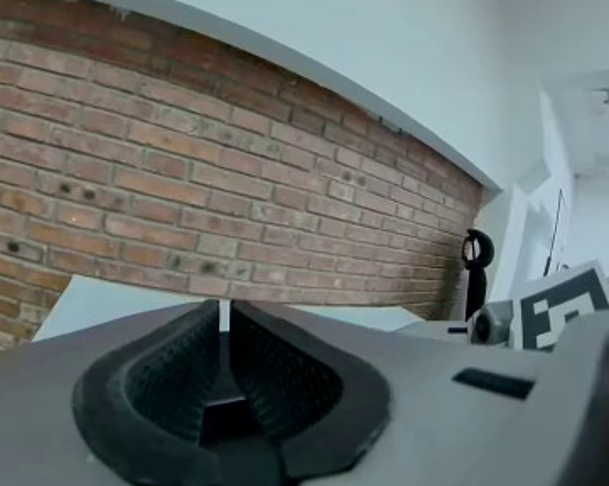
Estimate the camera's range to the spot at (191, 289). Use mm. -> 646mm
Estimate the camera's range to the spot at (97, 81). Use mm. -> 364mm
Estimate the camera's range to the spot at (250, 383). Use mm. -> 101mm
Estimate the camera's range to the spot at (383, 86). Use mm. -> 676mm
